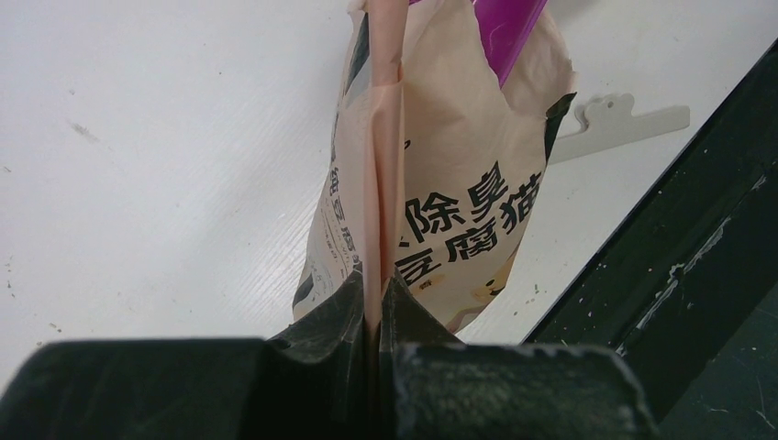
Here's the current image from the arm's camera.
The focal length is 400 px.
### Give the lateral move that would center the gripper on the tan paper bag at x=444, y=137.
Right 2.1 centimetres

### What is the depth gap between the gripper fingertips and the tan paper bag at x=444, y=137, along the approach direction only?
2.7 centimetres

